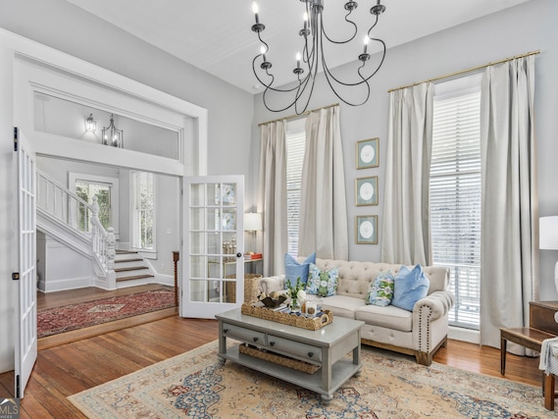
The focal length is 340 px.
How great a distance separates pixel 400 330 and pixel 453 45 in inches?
128

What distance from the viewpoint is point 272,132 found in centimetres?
554

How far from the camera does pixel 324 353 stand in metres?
2.45

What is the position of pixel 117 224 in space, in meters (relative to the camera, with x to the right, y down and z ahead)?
(-4.22, 0.38, 8.71)

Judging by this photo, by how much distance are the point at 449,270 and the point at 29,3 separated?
5012 millimetres

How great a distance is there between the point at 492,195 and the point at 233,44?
3480mm

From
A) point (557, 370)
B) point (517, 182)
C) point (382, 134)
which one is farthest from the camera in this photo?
point (382, 134)

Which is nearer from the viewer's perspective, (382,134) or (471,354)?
(471,354)

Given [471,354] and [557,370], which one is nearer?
[557,370]

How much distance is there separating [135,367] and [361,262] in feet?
9.16

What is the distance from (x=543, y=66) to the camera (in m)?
3.43

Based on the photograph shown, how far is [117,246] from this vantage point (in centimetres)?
858

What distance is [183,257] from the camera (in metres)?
4.73

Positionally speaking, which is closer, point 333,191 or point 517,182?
point 517,182

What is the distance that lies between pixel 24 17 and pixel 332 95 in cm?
364

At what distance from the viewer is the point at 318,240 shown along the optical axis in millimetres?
4871

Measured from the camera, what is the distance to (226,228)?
4.76 m

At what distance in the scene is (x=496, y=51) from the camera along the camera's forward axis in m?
3.70

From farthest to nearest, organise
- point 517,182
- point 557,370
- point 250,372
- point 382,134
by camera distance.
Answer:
point 382,134
point 517,182
point 250,372
point 557,370

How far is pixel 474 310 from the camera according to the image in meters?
3.87

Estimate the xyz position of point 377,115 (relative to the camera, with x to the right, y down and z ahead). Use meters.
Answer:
(1.29, -1.24, 4.51)

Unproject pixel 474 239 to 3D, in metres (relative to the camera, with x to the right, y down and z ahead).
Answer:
(2.20, 0.34, 3.88)

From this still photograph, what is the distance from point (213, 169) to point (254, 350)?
2971mm
